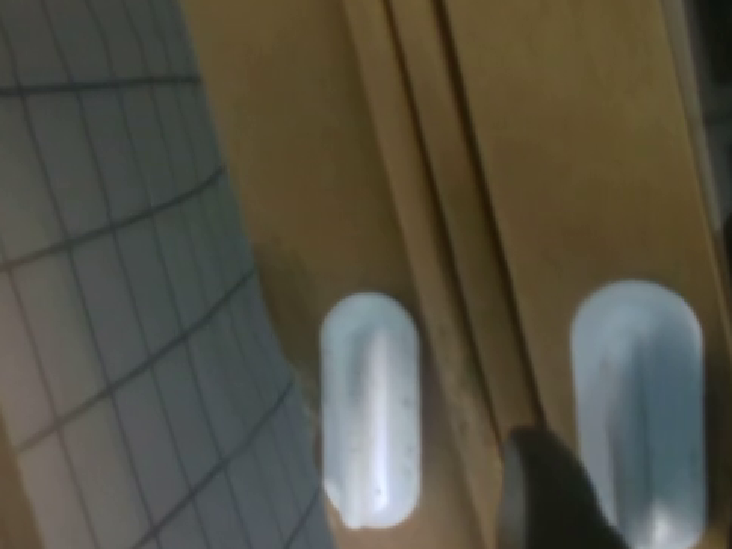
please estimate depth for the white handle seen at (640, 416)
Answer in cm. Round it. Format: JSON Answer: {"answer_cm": 12}
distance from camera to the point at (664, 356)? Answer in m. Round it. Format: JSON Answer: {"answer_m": 0.12}
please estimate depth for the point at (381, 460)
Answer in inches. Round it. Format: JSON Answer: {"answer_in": 5}
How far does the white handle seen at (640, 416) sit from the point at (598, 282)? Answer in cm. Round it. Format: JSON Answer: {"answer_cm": 2}
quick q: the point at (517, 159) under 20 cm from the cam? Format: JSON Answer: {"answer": true}
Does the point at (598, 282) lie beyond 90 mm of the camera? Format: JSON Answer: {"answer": true}
